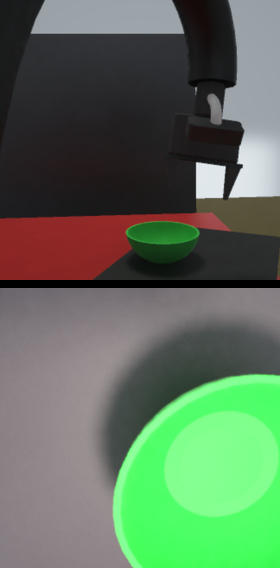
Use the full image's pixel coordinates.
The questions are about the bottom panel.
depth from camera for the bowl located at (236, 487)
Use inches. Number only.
8.6
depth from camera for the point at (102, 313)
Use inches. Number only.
7.2
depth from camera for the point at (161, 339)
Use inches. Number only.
7.5
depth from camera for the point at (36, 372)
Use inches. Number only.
7.5
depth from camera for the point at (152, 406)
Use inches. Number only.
7.9
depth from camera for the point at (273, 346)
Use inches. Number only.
7.7
